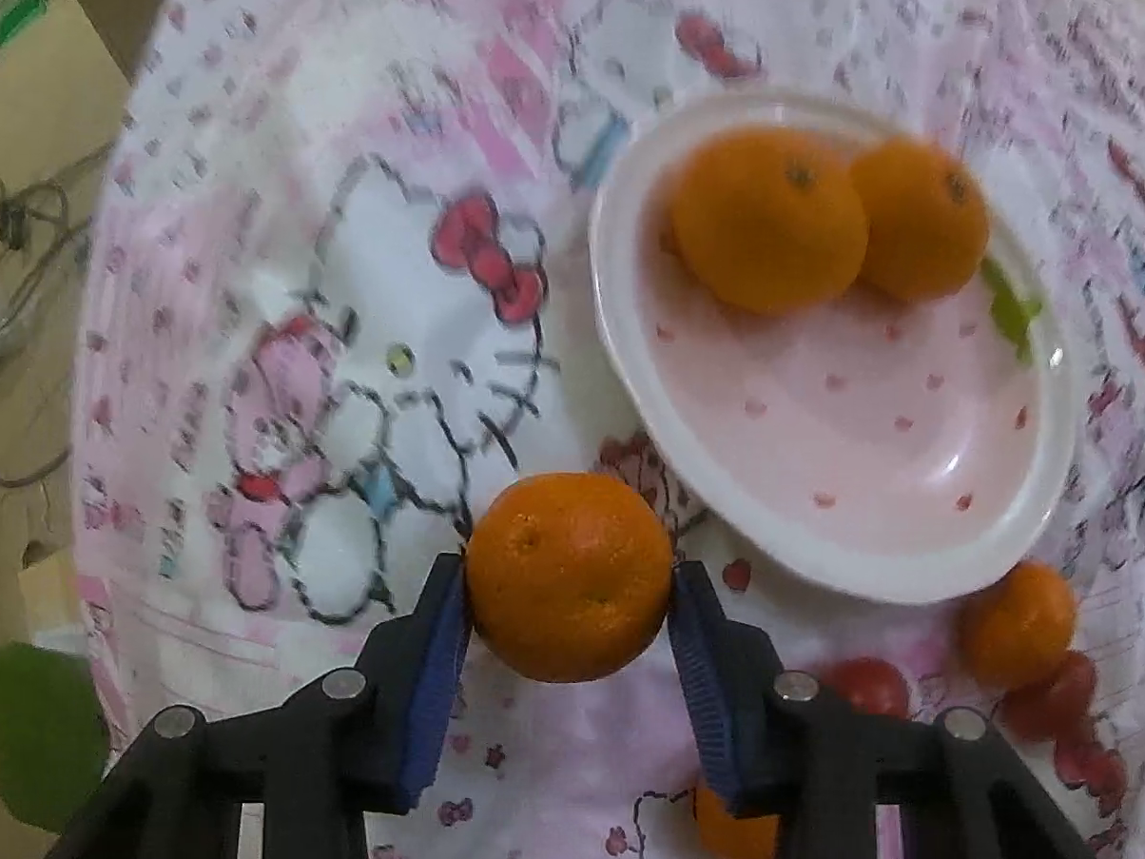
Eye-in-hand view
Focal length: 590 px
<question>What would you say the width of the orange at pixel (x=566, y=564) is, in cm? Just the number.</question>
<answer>4.0</answer>
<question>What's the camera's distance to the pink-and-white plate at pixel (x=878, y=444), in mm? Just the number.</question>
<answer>182</answer>
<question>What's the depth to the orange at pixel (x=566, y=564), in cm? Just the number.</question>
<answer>10.5</answer>
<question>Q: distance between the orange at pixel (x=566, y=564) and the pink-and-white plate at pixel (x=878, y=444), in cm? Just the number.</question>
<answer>13.4</answer>
